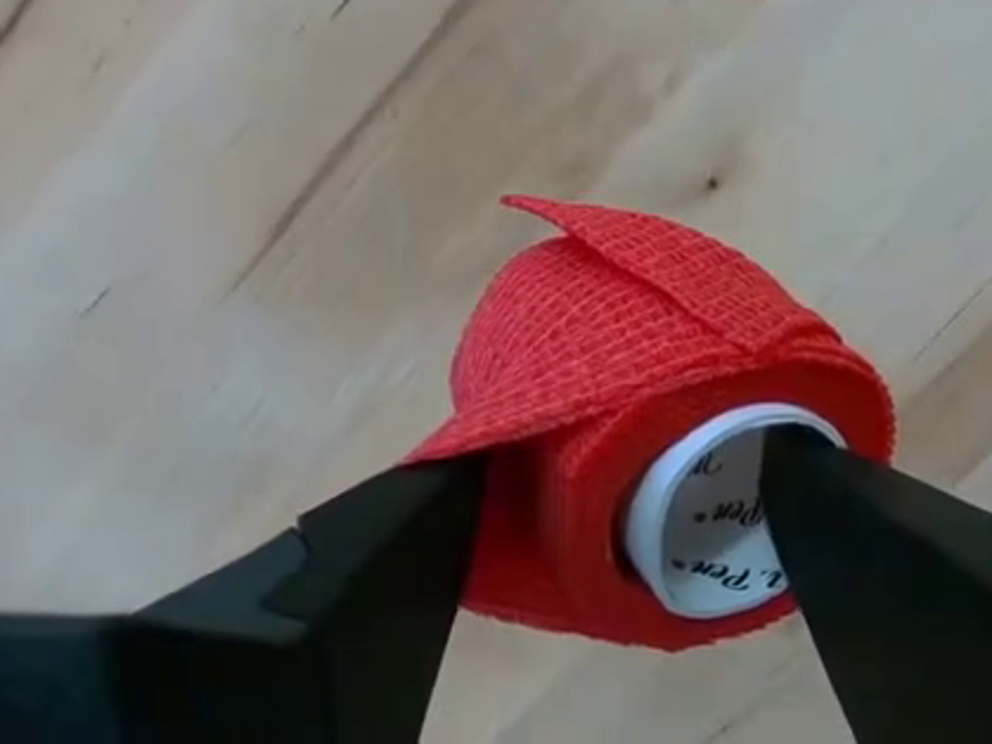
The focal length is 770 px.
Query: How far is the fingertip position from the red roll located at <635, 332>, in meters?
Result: 0.022 meters
